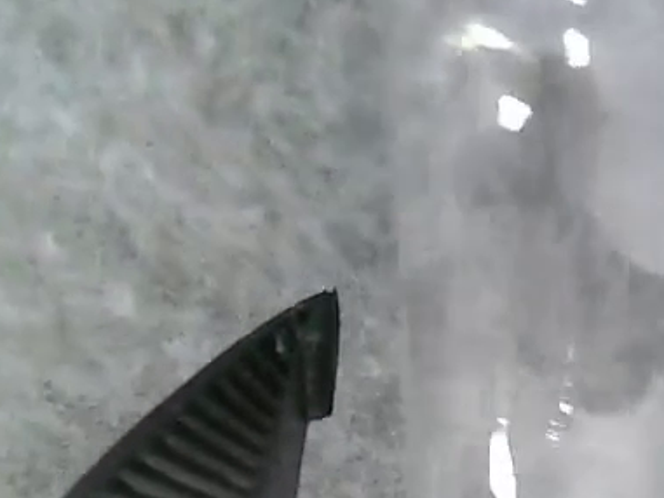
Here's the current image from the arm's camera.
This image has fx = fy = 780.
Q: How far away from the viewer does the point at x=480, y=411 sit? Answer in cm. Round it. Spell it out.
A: fourteen centimetres
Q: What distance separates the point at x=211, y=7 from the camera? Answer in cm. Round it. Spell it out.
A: twelve centimetres
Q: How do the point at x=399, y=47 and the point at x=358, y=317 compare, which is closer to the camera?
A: the point at x=399, y=47
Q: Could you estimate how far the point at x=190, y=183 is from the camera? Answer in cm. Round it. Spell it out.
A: thirteen centimetres
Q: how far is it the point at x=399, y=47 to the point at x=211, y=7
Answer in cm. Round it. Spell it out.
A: three centimetres
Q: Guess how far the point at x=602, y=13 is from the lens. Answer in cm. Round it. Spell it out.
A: eleven centimetres
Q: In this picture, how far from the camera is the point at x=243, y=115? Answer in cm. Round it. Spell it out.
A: twelve centimetres
